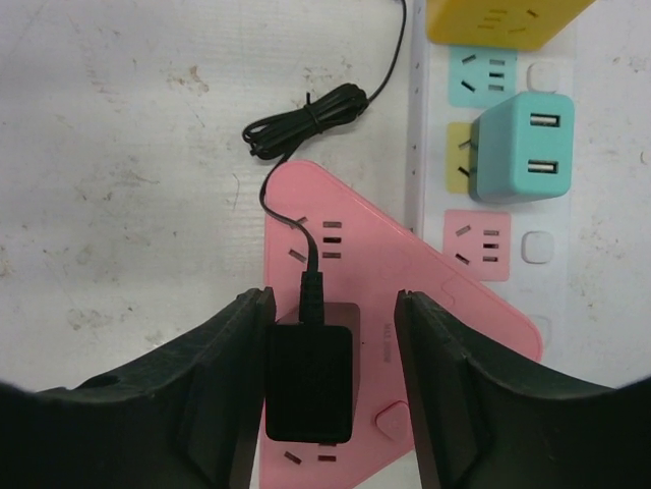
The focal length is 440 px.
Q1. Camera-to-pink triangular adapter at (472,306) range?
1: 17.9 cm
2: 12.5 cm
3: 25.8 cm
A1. 1

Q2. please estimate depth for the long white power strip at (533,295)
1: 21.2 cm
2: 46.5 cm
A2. 1

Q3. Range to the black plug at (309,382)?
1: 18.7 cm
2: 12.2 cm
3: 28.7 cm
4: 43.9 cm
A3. 2

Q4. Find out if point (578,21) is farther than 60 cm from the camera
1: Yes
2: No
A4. 2

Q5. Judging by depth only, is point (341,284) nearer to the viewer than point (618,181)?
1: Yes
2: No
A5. 1

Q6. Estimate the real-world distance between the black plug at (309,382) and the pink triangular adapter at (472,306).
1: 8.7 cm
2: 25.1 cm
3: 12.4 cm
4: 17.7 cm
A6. 1

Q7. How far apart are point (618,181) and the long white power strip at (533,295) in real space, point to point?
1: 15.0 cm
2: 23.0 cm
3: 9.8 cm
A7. 3

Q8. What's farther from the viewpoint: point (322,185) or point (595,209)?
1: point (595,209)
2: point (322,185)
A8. 1

